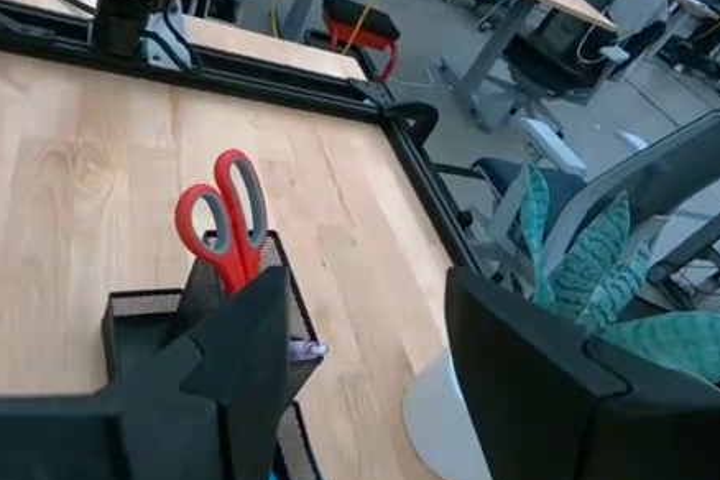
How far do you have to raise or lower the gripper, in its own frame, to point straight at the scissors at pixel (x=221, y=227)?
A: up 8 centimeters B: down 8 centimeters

B

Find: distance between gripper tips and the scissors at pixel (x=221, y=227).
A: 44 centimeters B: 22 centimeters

B

